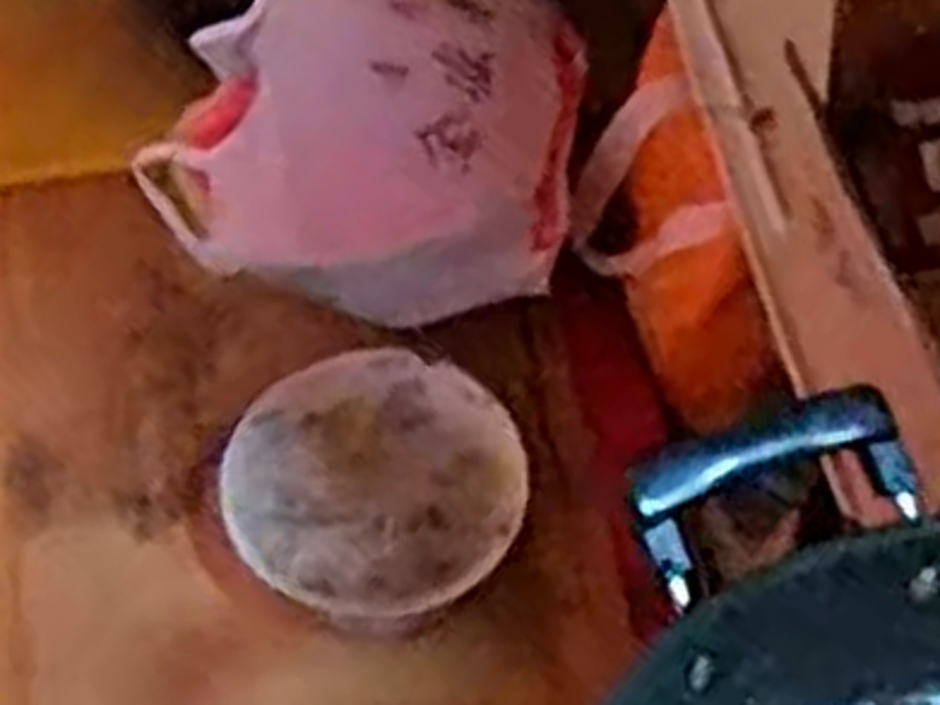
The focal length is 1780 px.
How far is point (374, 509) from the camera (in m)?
1.02
